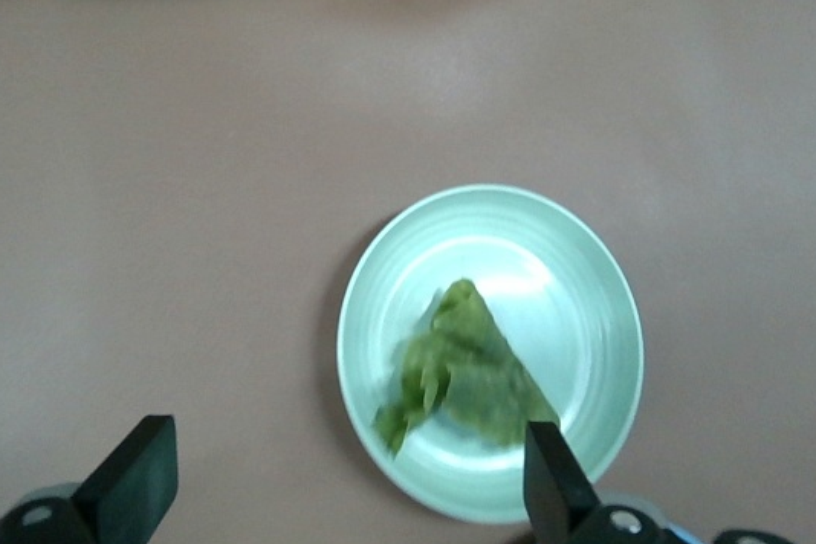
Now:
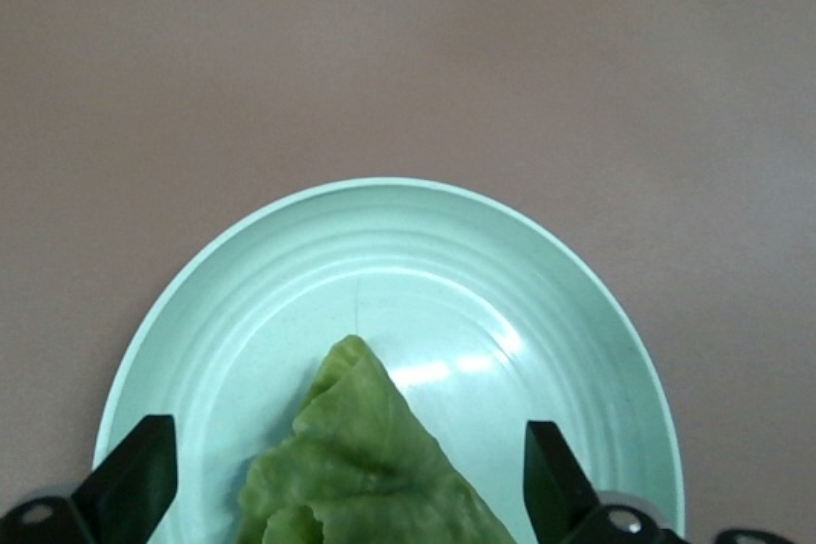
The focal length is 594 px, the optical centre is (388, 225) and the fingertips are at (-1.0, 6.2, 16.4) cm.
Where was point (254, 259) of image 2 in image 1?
[410, 230]
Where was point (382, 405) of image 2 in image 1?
[482, 318]
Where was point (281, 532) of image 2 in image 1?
[430, 375]
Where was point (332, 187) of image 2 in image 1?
[453, 191]
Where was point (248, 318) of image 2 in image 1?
[404, 263]
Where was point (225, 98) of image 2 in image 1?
[387, 122]
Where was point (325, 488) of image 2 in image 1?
[445, 357]
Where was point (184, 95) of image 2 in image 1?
[363, 119]
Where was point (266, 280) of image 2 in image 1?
[415, 242]
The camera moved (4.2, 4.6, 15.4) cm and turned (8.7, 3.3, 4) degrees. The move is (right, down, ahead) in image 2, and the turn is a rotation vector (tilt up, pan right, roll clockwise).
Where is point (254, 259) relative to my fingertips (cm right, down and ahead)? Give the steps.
Match in image 1: (410, 230)
Lens distortion: small
Corrected for the turn = (410, 230) rotated by (-8.7, -3.3, -4) degrees = (379, 321)
Shift in x = 379 − 254 = 125 px
Pixels from centre = 379 − 388 = -9 px
Depth = (focal length × move right − pixels from centre × move ahead) ÷ shift = (594 × 4.2 − (-9) × 15.4) ÷ 125 = (2494.8 − (-138.6)) ÷ 125 = 2633.4 ÷ 125 = 21.1 cm
Right of the camera = (x − centre x) × depth ÷ focal length = (254 − 388) × 21.1 ÷ 594 = -4.8 cm
Down from the camera = (y − centre y) × depth ÷ focal length = (259 − 225) × 21.1 ÷ 594 = 1.2 cm
From the fingertips = (right, down, depth) − fingertips = (-4.8, 1.2, 21.1) − (-1.0, 6.2, 16.4) = (-3.8, -5.0, 4.7) cm
Between the fingers? no
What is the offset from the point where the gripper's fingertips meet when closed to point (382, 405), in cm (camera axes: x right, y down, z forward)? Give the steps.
Match in image 1: (482, 318)
Lens distortion: small
Corrected for the turn = (482, 318) rotated by (-8.7, -3.3, -4) degrees = (459, 406)
Shift in x = 459 − 382 = 77 px
Pixels from centre = 459 − 388 = 71 px
Depth = (focal length × move right − pixels from centre × move ahead) ÷ shift = (594 × 4.2 − 71 × 15.4) ÷ 77 = (2494.8 − 1093.4) ÷ 77 = 1401.4 ÷ 77 = 18.2 cm
Right of the camera = (x − centre x) × depth ÷ focal length = (382 − 388) × 18.2 ÷ 594 = -0.2 cm
Down from the camera = (y − centre y) × depth ÷ focal length = (405 − 225) × 18.2 ÷ 594 = 5.5 cm
From the fingertips = (right, down, depth) − fingertips = (-0.2, 5.5, 18.2) − (-1.0, 6.2, 16.4) = (0.8, -0.7, 1.8) cm
Between the fingers? no
